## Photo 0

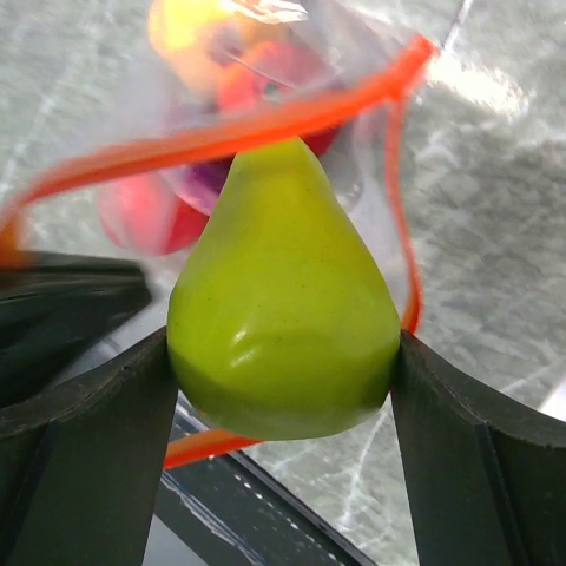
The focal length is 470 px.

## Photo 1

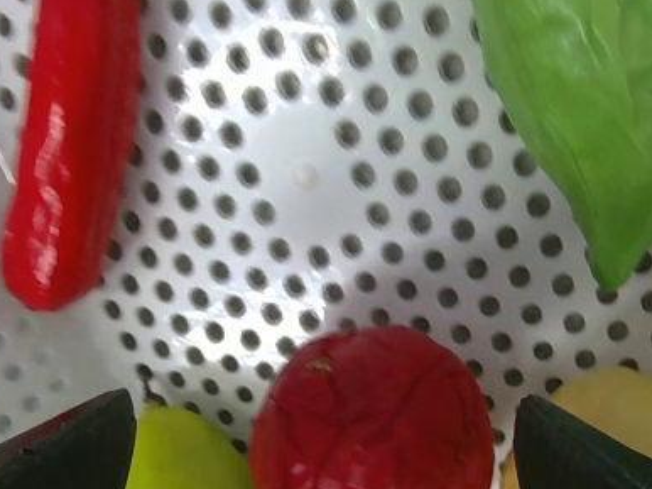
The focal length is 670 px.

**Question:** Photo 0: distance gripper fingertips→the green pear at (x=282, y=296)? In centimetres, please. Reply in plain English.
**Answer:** 3.9 cm.

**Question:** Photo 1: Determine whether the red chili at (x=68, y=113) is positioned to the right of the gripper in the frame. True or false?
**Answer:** False.

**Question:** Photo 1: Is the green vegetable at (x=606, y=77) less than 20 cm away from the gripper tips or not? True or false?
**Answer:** True.

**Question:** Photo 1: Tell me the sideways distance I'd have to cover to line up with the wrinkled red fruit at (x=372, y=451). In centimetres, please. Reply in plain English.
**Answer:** Around 1.2 cm right.

